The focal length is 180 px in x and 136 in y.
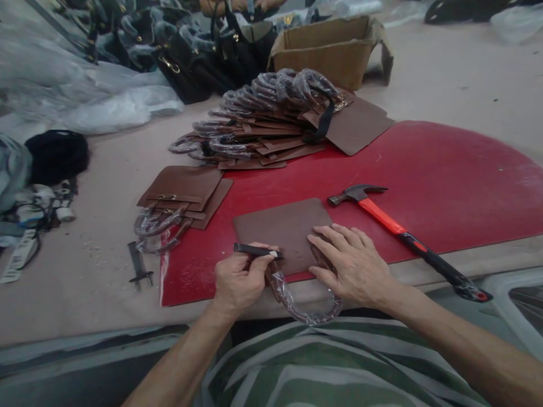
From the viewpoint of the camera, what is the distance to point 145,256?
0.408 meters

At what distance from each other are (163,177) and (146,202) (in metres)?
0.099

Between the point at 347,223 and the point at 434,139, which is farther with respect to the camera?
the point at 434,139

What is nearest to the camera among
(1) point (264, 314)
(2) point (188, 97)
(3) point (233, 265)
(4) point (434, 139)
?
(3) point (233, 265)

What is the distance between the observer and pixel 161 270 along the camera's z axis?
35.0 cm

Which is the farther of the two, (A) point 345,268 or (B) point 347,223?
(B) point 347,223

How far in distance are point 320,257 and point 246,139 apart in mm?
385

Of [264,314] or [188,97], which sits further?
[188,97]

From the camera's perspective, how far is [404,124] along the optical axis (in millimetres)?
436

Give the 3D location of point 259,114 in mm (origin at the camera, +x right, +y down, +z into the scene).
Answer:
(-33, -328, 496)

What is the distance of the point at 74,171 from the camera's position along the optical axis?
59.7 centimetres

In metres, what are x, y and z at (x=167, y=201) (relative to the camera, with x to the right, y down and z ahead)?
(-0.241, -0.004, 0.413)

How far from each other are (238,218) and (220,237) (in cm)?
6.2

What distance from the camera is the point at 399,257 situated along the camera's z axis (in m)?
0.303

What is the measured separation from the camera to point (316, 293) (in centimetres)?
30.3

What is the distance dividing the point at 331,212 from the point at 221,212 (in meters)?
0.229

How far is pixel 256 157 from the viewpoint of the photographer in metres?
0.435

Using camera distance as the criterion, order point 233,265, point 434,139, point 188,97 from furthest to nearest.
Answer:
point 188,97
point 434,139
point 233,265

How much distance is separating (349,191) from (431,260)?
0.621ft

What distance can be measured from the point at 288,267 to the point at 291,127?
43.0 cm

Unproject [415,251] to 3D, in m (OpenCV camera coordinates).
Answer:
(0.233, 0.104, 0.290)

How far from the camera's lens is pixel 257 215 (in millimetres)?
373

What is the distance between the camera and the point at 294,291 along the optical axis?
1.010ft
